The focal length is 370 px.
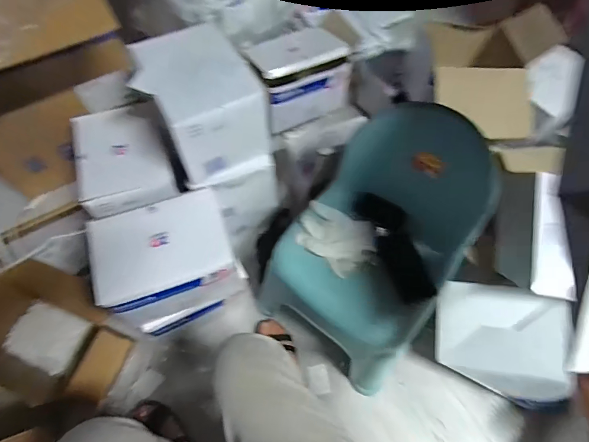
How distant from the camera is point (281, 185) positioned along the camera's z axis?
1.15 metres

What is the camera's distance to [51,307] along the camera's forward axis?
936 millimetres

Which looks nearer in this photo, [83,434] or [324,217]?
[83,434]

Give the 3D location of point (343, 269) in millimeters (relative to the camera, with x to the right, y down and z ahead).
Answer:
(98, 99, 755)

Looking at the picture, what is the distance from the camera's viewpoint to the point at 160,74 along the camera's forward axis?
70.0cm

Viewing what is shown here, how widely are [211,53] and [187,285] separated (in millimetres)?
454

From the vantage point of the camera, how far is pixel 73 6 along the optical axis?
0.67 m

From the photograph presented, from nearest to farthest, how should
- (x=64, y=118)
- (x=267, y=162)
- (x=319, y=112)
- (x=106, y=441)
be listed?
(x=106, y=441) < (x=267, y=162) < (x=64, y=118) < (x=319, y=112)

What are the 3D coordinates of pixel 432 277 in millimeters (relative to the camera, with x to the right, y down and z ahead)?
(266, 109, 719)

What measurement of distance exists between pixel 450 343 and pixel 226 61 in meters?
0.82

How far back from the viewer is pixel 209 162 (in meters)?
0.76

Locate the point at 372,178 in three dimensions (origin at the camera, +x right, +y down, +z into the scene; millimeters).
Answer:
(166, -91, 791)

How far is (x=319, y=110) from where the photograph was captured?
1.15 metres

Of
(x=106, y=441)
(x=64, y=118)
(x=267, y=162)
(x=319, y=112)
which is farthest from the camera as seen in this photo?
(x=319, y=112)

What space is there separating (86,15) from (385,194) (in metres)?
0.67

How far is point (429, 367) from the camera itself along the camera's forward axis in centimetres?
95.3

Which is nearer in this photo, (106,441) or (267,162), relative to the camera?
(106,441)

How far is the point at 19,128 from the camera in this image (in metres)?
0.89

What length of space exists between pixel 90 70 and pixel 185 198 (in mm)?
434

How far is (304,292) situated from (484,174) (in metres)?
0.41

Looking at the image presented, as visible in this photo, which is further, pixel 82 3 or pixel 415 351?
pixel 415 351

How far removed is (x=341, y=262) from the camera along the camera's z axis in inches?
29.93

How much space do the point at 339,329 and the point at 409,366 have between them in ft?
1.07
